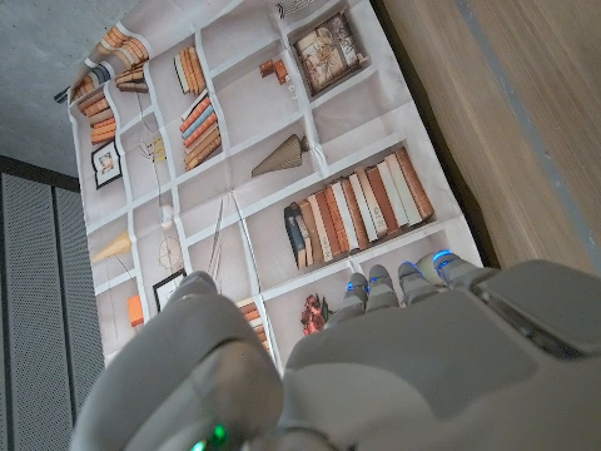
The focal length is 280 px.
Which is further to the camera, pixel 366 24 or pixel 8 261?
pixel 8 261

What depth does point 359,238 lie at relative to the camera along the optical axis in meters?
0.49

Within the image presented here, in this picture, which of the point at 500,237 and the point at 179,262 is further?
the point at 179,262

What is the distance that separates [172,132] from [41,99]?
792 millimetres

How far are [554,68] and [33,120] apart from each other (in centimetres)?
160.3

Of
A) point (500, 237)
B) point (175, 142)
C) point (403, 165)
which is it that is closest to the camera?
point (500, 237)

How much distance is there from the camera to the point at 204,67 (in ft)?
2.29

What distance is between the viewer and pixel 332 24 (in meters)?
0.60

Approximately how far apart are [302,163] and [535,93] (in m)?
0.38

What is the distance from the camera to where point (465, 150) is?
0.42 meters

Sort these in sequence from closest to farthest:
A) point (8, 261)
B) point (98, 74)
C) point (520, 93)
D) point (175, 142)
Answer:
point (520, 93) → point (175, 142) → point (98, 74) → point (8, 261)

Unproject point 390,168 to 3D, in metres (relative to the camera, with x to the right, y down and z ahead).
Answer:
(0.161, -0.093, 0.502)

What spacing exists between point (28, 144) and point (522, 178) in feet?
5.71

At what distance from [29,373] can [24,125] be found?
900mm

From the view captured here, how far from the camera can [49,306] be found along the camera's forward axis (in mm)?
1193

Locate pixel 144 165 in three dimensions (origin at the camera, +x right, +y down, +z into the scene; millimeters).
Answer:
(-400, -138, 727)

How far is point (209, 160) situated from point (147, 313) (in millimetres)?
358

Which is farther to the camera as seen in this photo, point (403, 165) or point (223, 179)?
point (223, 179)

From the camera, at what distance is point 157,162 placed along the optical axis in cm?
71.6

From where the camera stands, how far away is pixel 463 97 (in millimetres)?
364

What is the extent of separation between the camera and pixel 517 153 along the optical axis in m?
0.29

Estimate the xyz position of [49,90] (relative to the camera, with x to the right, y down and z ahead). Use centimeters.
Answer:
(-93.3, -45.7, 107.2)

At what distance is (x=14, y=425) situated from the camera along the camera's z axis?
96.2 centimetres
